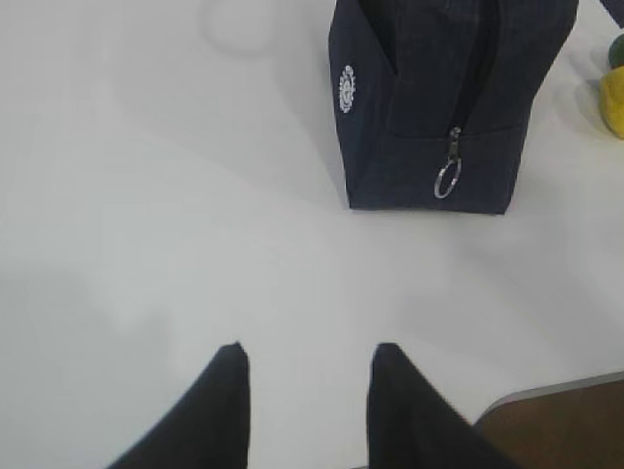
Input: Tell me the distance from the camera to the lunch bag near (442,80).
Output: 37.7 cm
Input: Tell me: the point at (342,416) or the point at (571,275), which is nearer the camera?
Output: the point at (342,416)
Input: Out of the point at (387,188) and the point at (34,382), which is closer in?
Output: the point at (34,382)
